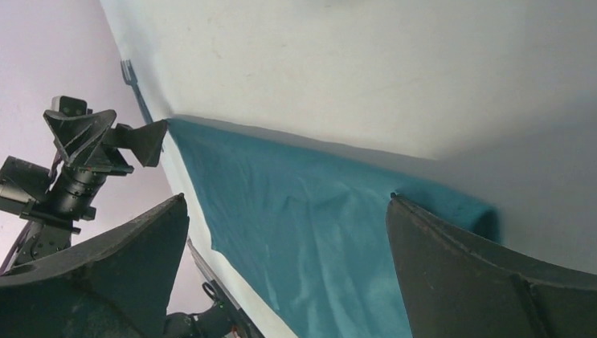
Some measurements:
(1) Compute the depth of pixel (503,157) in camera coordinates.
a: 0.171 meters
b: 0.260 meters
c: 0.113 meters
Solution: c
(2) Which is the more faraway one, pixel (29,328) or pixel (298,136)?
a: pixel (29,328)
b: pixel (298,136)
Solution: b
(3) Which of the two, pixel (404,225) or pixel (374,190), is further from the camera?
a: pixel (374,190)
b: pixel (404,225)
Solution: a
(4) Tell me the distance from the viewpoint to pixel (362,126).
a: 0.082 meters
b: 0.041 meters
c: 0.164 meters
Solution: c
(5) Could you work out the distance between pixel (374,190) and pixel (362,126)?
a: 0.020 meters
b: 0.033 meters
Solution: b
